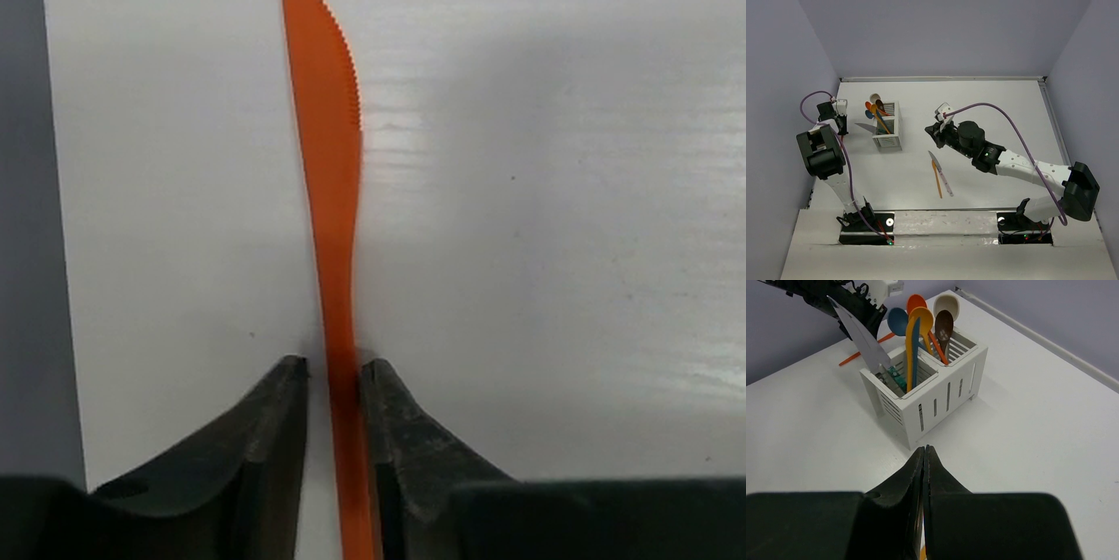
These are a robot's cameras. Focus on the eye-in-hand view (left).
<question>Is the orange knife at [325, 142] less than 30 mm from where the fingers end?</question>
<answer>no</answer>
